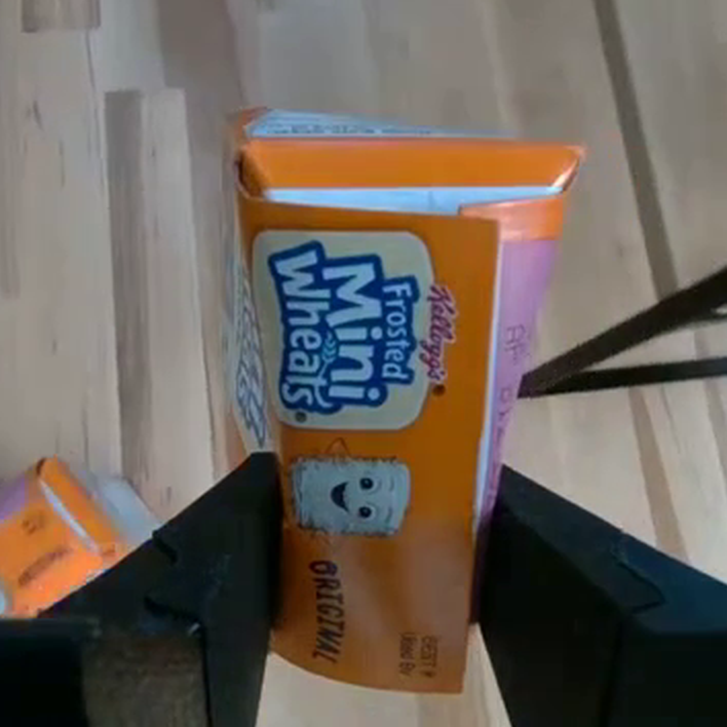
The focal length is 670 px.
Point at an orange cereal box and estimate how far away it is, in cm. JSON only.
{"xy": [393, 253], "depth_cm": 7.4}
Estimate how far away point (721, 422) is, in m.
0.360
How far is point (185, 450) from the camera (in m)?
0.335
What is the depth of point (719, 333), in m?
0.370
